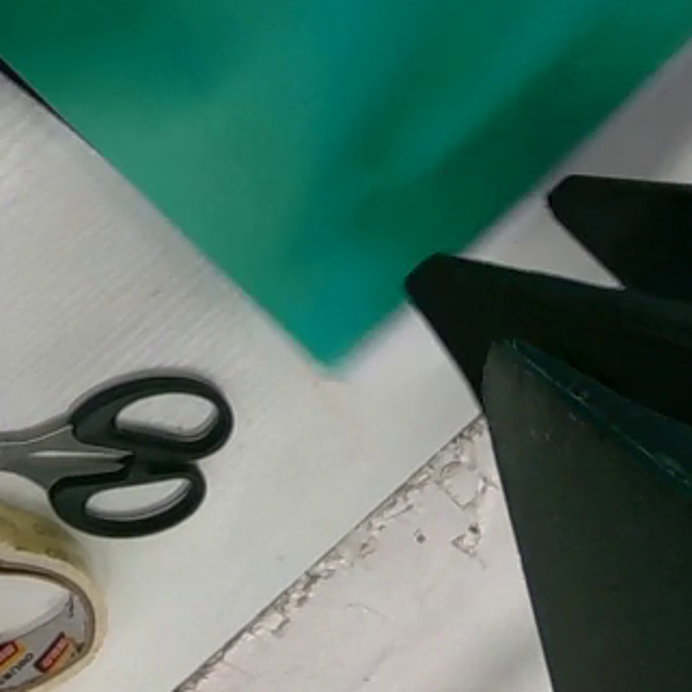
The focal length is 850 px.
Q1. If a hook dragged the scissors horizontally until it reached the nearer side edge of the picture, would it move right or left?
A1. left

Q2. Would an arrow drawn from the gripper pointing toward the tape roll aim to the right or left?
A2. left

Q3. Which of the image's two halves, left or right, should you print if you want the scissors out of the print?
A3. right

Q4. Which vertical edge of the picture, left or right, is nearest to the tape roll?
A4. left

